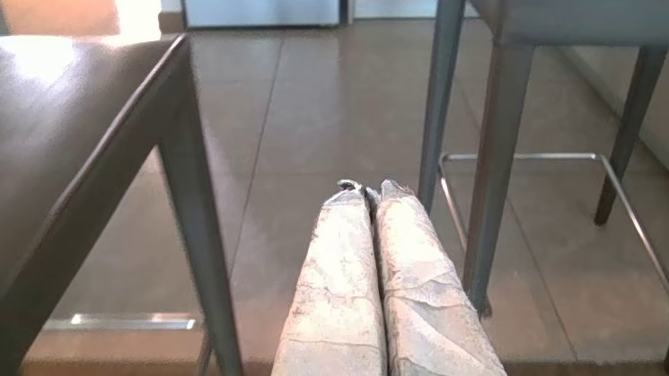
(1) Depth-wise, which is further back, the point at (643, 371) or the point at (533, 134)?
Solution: the point at (533, 134)
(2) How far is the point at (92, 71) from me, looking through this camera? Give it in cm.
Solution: 50 centimeters
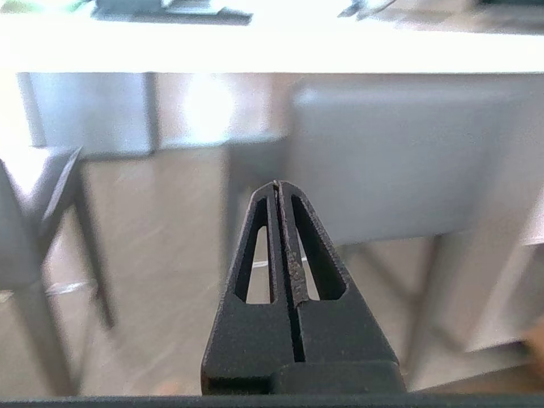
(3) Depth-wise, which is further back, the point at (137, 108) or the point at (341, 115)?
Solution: the point at (137, 108)
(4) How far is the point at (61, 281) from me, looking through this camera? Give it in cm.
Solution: 124 centimeters
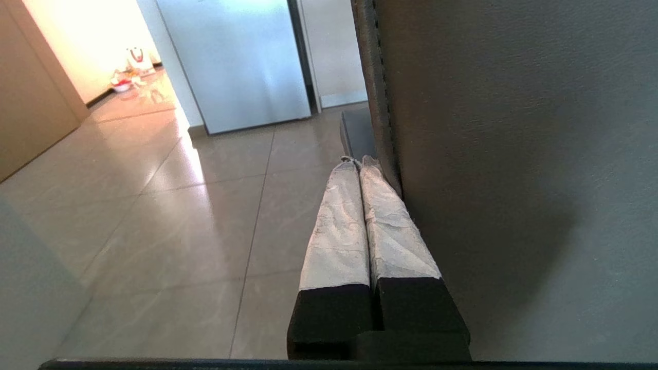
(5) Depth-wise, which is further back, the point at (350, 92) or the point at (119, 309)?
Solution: the point at (350, 92)
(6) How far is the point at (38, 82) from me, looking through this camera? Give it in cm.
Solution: 231 centimeters
